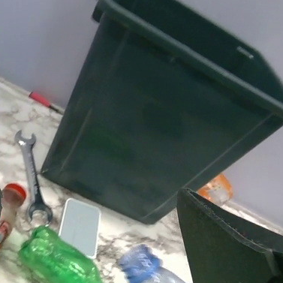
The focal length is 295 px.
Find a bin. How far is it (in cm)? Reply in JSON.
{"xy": [159, 131], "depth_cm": 43.3}
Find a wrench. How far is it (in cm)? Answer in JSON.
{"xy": [32, 177], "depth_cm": 55.5}
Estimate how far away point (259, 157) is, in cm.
72.3
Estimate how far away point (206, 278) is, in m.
0.109
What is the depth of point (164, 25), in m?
0.568
